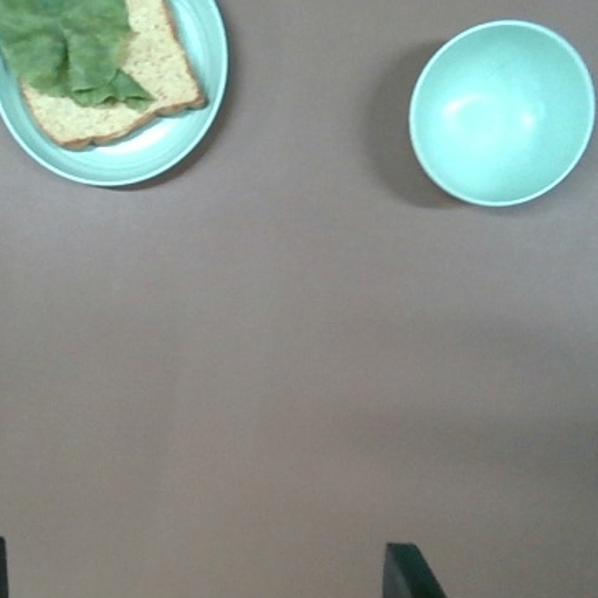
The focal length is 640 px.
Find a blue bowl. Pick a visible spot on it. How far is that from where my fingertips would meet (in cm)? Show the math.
Where the fingertips would meet: at (196, 577), depth ≈ 16.4 cm
Blue bowl: at (501, 121), depth ≈ 52.0 cm
Forward = object depth - fingertip depth = 52.0 - 16.4 = 35.6 cm
Right of the fingertips ≈ 22.6 cm
Down from the fingertips ≈ -23.7 cm
Straight-line distance = √(forward² + right² + down²) = √(35.6² + 22.6² + (-23.7)²) = 48.4 cm
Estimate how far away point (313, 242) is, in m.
0.56
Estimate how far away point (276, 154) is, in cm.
54.7
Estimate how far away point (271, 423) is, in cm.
58.2
